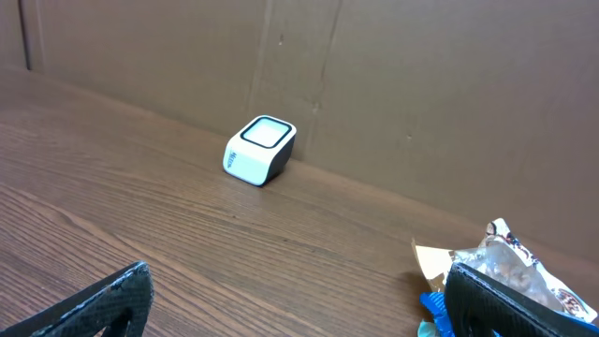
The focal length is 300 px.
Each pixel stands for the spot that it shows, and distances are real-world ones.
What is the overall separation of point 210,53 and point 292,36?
19.4 centimetres

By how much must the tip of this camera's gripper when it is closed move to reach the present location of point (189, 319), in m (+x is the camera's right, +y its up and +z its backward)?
(-0.098, -0.104, -0.180)

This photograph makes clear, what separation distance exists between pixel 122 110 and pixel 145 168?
0.30 meters

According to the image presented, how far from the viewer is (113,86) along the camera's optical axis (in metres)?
0.78

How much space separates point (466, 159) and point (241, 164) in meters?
0.41

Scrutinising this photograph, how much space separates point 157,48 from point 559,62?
0.78 meters

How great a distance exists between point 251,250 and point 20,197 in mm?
296

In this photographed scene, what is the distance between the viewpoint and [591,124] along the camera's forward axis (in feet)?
1.58

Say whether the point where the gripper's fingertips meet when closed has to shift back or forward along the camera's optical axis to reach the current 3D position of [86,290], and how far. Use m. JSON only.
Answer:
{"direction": "back", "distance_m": 0.021}

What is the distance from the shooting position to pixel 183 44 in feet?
2.21

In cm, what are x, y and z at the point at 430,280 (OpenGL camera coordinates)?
(15.1, -12.8, -34.1)

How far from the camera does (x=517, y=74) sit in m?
0.49

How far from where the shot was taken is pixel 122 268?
0.31 metres

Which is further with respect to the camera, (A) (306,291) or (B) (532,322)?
(A) (306,291)

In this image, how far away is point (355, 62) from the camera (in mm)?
569

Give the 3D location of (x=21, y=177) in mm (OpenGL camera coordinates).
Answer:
(-374, -14, -409)

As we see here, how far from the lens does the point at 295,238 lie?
41.5 cm

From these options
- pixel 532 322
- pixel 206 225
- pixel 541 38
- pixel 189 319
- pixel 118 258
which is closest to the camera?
pixel 532 322

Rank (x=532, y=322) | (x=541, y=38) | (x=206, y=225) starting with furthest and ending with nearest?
(x=541, y=38) > (x=206, y=225) > (x=532, y=322)

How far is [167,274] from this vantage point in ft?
1.03

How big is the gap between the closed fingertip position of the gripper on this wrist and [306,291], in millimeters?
261

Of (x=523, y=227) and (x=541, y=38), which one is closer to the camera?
(x=541, y=38)

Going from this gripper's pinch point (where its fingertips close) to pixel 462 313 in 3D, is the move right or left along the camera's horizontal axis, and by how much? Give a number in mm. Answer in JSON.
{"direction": "right", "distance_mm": 47}

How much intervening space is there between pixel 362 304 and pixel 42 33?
1.02 meters

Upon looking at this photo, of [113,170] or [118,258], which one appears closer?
[118,258]

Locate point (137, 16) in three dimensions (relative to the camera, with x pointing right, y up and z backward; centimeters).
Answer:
(-36.7, 34.8, -69.2)

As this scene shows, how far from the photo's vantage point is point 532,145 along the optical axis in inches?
20.32
